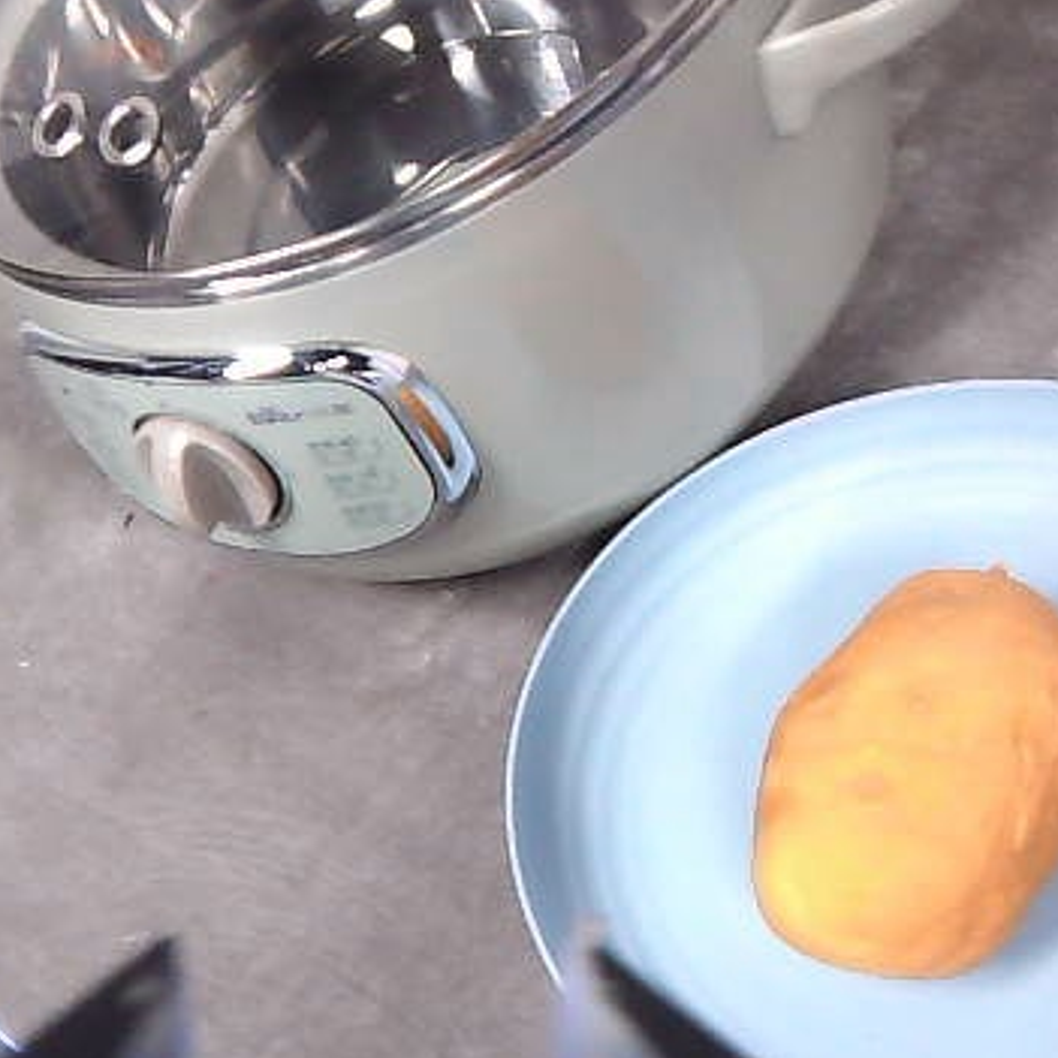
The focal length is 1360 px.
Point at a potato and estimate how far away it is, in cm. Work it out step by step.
Position in the image: (935, 776)
Opposite edges: (805, 953), (1049, 601)
Apparent size = sqrt((1049 - 805)^2 + (953 - 601)^2) = 428 px
Actual size ≈ 8.9 cm
Depth = focal length * actual size / apparent size = 1360 * 8.9 / 428 = 28.3 cm
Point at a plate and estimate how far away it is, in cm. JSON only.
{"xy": [652, 718], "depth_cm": 34.8}
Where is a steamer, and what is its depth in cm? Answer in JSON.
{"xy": [595, 327], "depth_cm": 30.5}
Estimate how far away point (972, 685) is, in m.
0.27
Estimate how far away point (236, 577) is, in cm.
42.9
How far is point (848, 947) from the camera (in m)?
0.27
